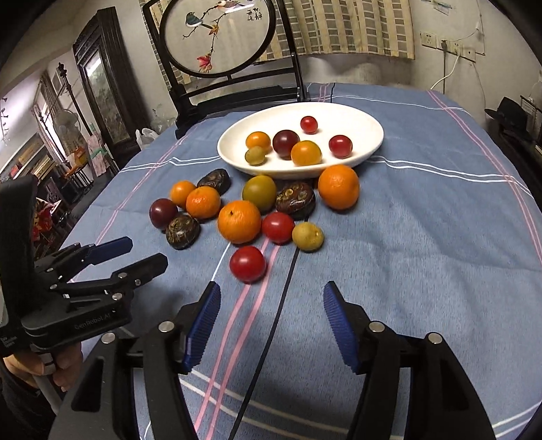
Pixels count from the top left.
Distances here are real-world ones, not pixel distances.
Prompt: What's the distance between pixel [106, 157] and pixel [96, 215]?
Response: 1.635m

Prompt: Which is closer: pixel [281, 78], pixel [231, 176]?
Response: pixel [231, 176]

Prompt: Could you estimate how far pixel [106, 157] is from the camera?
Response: 1.431m

